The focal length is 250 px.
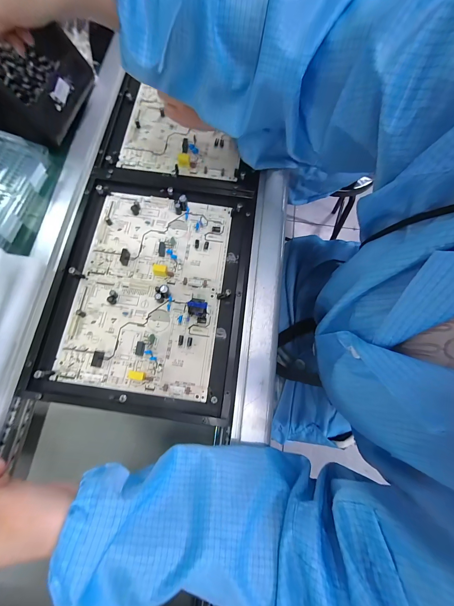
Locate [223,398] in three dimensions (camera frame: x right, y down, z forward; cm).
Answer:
(-0.6, 12.2, 30.9)

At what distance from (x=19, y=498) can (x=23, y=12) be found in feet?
1.470

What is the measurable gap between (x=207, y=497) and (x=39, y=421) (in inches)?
12.67

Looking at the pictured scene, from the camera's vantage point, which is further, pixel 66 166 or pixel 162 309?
pixel 66 166

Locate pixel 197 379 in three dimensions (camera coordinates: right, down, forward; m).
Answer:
(-0.040, 0.101, 0.315)

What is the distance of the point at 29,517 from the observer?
17.1 cm

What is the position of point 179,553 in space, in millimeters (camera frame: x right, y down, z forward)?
(-39, 204, 192)

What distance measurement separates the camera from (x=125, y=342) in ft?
1.052

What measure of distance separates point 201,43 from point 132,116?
249 mm

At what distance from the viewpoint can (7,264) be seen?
0.287 meters

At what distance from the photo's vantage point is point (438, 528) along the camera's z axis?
17.6 centimetres

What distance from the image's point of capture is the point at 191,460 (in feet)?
0.793

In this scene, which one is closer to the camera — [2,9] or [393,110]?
[393,110]

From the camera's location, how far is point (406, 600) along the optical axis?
0.174 m

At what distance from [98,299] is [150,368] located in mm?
122

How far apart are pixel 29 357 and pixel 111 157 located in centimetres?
32.5

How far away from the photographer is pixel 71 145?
399 mm

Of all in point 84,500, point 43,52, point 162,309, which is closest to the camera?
point 84,500

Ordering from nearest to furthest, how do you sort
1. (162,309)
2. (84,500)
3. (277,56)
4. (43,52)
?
(84,500) → (277,56) → (162,309) → (43,52)

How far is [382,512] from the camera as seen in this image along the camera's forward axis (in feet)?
0.631

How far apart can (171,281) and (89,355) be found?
147 millimetres

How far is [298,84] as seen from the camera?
0.237 m

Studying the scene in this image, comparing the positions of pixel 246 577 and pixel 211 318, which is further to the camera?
pixel 211 318
